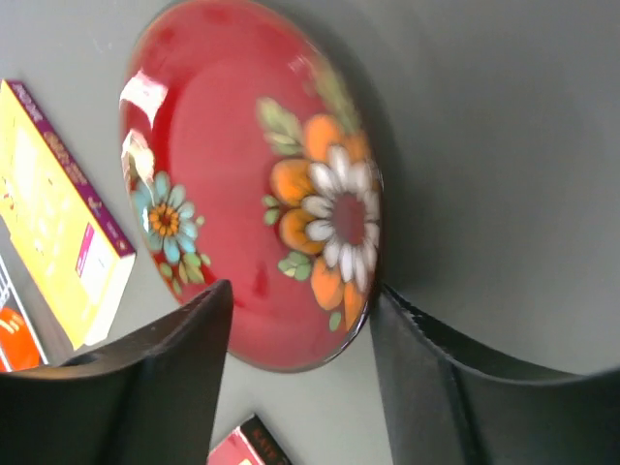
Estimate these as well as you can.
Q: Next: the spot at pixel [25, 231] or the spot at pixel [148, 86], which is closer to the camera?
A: the spot at pixel [148, 86]
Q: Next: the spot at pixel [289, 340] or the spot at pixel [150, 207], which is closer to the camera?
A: the spot at pixel [289, 340]
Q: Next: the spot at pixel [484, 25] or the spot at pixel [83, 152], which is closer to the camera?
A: the spot at pixel [484, 25]
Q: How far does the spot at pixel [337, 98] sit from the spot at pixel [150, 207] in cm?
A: Roughly 13.1 centimeters.
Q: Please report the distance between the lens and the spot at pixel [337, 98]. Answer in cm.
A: Close to 12.7 centimeters.
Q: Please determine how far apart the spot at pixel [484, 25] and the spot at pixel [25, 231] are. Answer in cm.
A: Looks like 40.0 centimeters.
